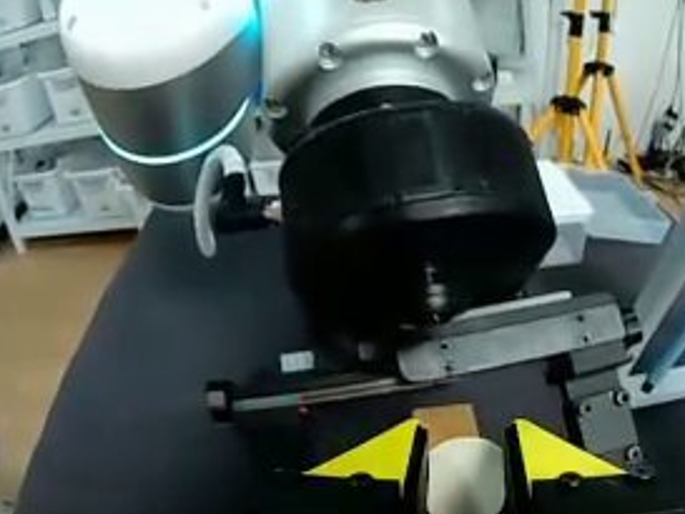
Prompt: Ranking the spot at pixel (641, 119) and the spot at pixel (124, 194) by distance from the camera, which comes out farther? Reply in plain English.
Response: Looking at the spot at pixel (641, 119) and the spot at pixel (124, 194), the one further back is the spot at pixel (641, 119).

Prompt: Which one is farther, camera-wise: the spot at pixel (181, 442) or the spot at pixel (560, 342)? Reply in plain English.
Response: Seen from the camera, of the spot at pixel (181, 442) and the spot at pixel (560, 342) the further one is the spot at pixel (181, 442).

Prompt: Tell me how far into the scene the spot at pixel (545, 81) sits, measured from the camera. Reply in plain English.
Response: The spot at pixel (545, 81) has a depth from the camera of 1.76 m.

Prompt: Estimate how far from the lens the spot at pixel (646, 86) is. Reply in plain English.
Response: The camera sees the spot at pixel (646, 86) at a depth of 2.16 m.

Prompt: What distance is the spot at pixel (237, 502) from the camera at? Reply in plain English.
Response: From the viewpoint of this photo, the spot at pixel (237, 502) is 0.35 m away.

